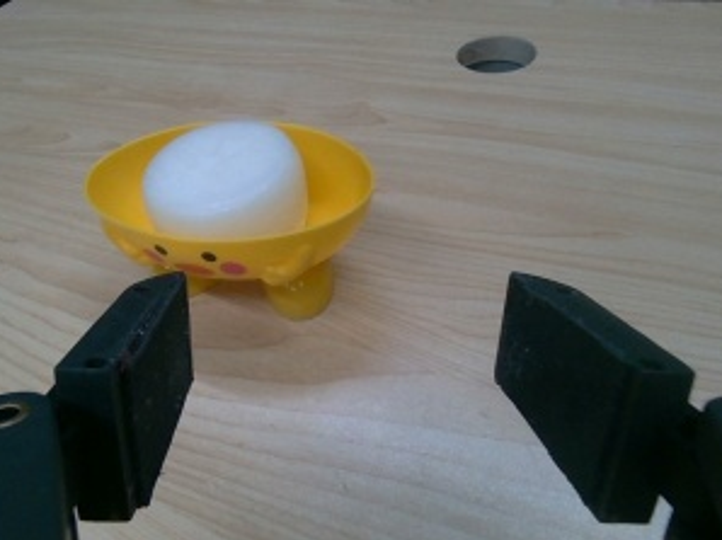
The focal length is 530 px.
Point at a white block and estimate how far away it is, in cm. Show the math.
Location: (226, 177)
Edges: (144, 180), (304, 180)
Size in pixels = 304 − 144 = 160 px
Real size ≈ 6.3 cm
Depth = focal length × real size / size in pixels = 530 × 6.3 / 160 = 20.9 cm
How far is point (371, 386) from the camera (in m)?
0.204
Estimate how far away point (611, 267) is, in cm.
22.2
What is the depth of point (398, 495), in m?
0.176
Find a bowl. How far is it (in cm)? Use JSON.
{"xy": [340, 197], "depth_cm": 21.8}
